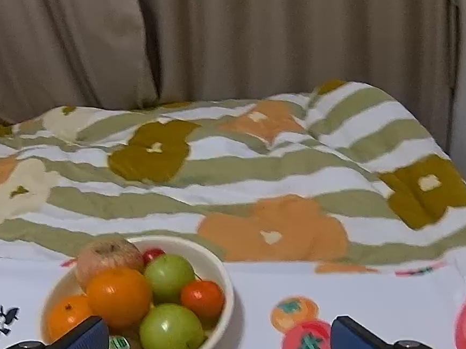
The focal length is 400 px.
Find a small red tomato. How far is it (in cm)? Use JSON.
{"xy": [203, 298], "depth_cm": 35.6}
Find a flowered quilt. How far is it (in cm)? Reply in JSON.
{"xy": [331, 176], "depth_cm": 81.8}
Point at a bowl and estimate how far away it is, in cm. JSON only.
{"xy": [205, 263], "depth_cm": 41.9}
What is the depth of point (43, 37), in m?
1.25
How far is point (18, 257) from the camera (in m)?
0.82
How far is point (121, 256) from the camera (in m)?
0.39
